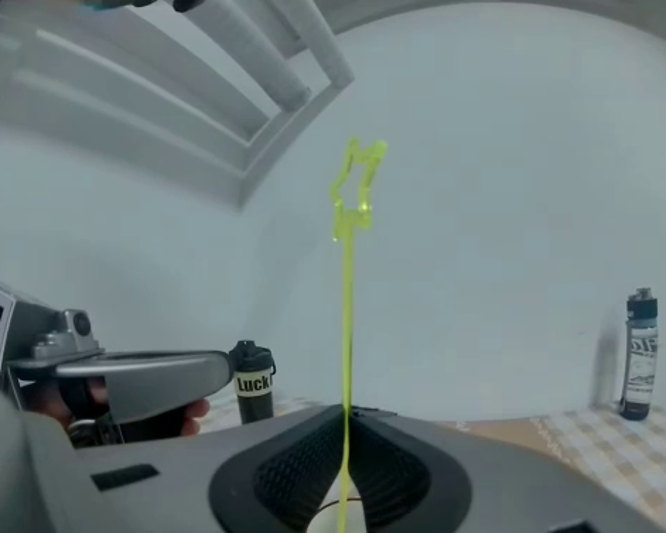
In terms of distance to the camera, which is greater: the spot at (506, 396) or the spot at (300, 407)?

the spot at (300, 407)

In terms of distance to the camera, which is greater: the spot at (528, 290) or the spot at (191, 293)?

the spot at (191, 293)

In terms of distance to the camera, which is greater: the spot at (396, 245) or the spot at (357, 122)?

the spot at (357, 122)

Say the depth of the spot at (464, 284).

approximately 429 mm

